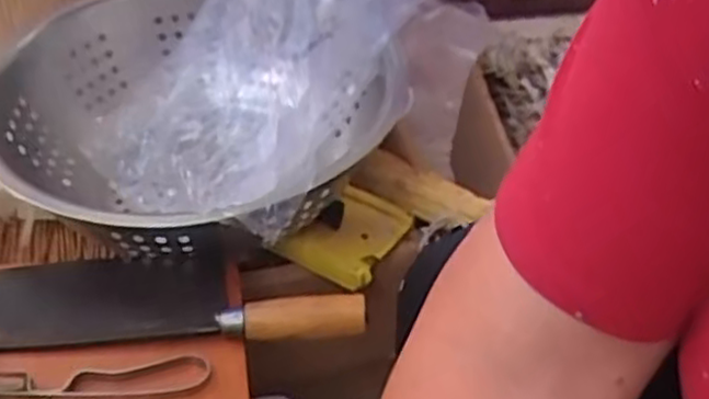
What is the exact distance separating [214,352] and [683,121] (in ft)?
1.274

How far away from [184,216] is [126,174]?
23.7cm

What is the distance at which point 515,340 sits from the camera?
10.86 inches

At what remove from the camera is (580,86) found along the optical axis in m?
0.263

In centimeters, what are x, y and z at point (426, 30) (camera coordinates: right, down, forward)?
(9.8, -22.9, 107.1)

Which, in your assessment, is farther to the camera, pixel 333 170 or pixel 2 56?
pixel 2 56

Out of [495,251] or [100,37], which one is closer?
[495,251]

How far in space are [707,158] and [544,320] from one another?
8.0cm

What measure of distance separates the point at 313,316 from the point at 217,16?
36.7 cm

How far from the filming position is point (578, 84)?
0.869 ft

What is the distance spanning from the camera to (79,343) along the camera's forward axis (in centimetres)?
53.8

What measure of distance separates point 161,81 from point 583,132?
631mm

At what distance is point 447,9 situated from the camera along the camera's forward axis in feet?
3.630

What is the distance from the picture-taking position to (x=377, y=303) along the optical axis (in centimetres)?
77.8

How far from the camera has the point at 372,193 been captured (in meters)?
0.758

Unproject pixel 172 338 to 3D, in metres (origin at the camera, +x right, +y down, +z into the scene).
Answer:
(-0.126, 0.096, 0.547)

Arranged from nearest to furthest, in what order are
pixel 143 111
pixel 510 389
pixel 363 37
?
pixel 510 389 < pixel 363 37 < pixel 143 111

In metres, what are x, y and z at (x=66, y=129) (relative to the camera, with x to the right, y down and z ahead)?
(-0.275, -0.066, 0.751)

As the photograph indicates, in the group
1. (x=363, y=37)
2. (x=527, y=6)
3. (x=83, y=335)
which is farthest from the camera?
(x=527, y=6)

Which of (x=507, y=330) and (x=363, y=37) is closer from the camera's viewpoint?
(x=507, y=330)

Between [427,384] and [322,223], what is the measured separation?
17.06 inches

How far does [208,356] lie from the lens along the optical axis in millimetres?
541

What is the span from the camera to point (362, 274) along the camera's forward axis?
26.77 inches
